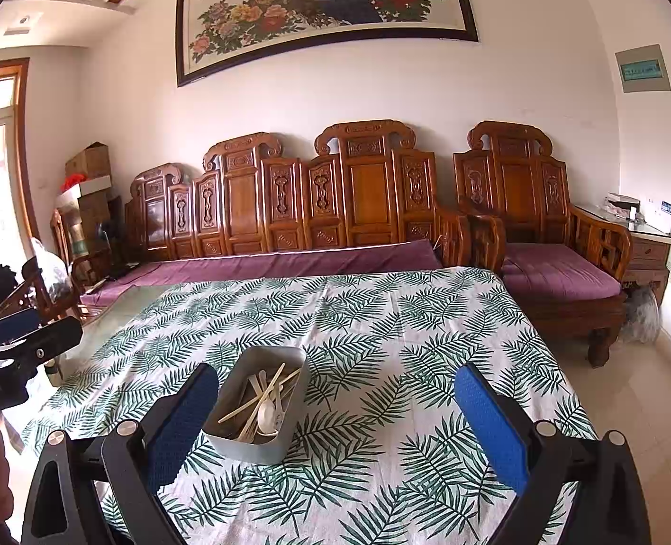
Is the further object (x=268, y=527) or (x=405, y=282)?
(x=405, y=282)

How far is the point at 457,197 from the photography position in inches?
55.23

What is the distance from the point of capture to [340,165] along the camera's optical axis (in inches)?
56.91

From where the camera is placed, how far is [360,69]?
129.1 cm

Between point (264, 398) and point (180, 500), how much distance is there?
213 millimetres

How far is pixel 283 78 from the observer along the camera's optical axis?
4.473 feet

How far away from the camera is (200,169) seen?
1618 millimetres

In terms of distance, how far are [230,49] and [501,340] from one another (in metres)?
1.930

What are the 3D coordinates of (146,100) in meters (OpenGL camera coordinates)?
(-1.334, 1.244, -1.483)

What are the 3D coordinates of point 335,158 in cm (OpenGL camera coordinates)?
(-0.1, 59.3, -144.7)

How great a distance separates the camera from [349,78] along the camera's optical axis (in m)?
1.320

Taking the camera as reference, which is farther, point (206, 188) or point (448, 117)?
point (206, 188)

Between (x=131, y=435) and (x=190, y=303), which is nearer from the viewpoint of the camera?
(x=131, y=435)

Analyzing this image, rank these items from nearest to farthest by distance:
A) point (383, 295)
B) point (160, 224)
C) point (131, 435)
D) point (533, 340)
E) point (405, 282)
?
point (131, 435) < point (533, 340) < point (383, 295) < point (405, 282) < point (160, 224)

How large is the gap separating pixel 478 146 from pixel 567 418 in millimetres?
1383

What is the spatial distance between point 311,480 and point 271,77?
1.775 metres

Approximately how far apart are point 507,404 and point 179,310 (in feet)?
2.932

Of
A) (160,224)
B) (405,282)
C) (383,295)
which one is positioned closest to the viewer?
(383,295)

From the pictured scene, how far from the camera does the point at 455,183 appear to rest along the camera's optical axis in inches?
55.23

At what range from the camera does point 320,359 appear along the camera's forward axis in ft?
1.771

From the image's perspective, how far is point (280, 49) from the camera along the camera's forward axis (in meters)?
1.270

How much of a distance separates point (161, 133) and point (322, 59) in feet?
3.790

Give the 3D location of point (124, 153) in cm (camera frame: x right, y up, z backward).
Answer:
(-158.6, 91.7, -164.5)
